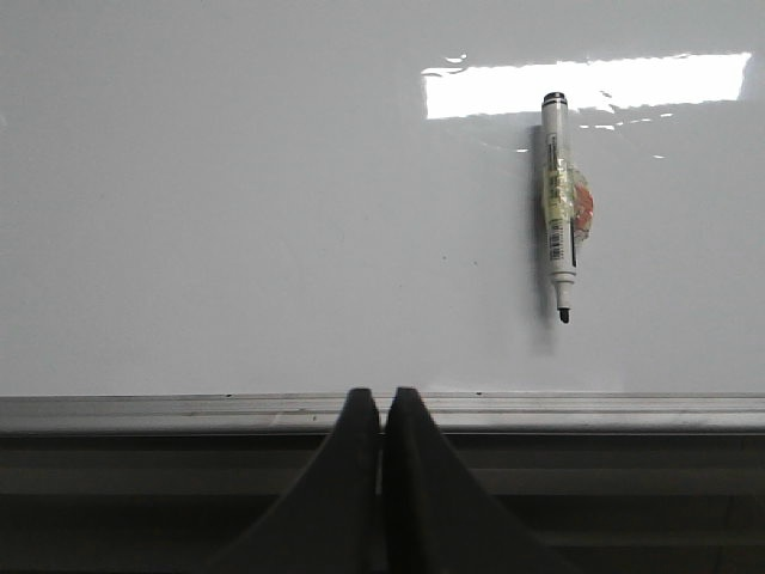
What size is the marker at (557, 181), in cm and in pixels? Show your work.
Actual size ≈ 13.4 cm
Endpoints: (555, 92), (561, 320)
Size in the image = √((561 - 555)² + (320 - 92)²) = 228 px
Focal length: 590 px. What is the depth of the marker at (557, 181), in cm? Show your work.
Depth = focal length · actual size / size in the image = 590 · 13.4 / 228 = 34.7 cm
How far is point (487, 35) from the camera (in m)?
0.38
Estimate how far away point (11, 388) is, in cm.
32.9
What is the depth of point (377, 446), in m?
0.09
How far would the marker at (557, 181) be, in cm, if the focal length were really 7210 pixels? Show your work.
Depth = focal length · actual size / size in the image = 7210 · 13.4 / 228 = 423.7 cm
